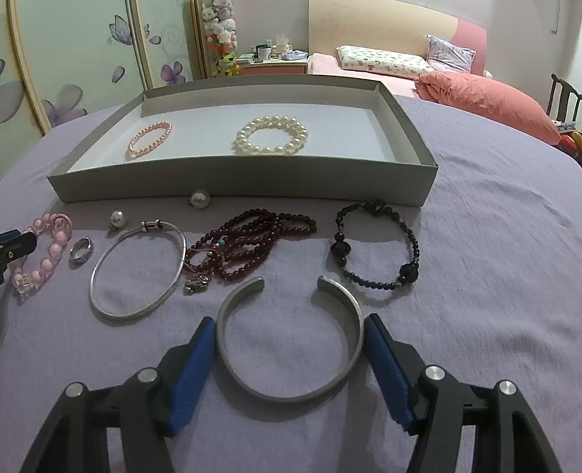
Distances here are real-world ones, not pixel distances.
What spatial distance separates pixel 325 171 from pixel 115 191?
0.529 ft

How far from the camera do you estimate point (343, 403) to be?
9.5 centimetres

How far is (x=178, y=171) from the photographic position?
0.164m

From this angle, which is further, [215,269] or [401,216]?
[401,216]

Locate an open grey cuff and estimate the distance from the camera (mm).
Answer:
(290, 342), 115 mm

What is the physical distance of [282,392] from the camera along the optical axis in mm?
100

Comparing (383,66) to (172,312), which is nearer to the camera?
(172,312)

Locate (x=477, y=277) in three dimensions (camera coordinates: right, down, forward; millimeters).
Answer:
(112, 23, 134)

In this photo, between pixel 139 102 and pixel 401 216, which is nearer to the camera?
pixel 401 216

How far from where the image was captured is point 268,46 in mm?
1634

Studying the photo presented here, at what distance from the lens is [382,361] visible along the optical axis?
86 millimetres

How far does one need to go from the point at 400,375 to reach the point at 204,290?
0.333ft

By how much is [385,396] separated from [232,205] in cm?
14.3

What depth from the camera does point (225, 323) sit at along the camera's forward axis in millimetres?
120

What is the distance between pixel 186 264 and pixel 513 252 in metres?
0.218

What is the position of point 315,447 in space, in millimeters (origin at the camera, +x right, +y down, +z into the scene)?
(10, 83, 83)

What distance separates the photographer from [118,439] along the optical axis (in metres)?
0.078

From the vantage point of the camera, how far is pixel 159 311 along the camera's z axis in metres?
0.125

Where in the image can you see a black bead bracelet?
[375,245]
